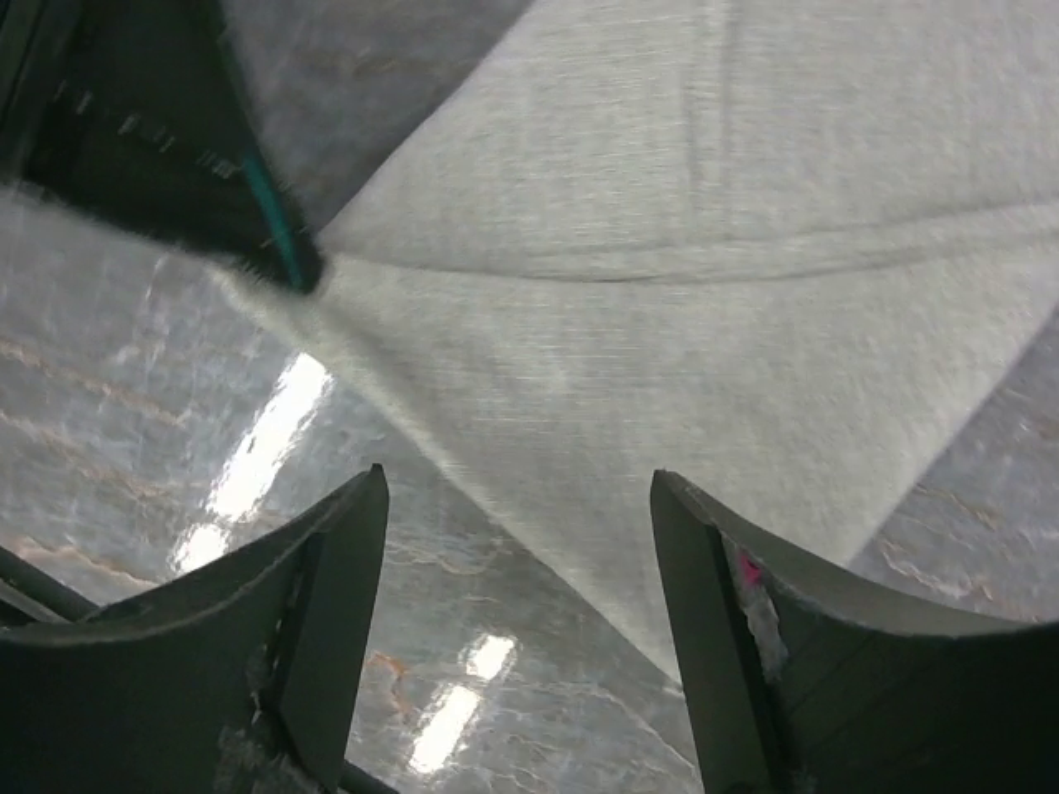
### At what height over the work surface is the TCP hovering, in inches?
3.7

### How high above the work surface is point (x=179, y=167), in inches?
3.2

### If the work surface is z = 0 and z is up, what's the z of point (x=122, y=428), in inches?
0.0

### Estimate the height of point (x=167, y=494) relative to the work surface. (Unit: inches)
0.0

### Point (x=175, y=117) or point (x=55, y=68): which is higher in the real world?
point (x=55, y=68)

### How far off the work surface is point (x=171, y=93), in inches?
3.5

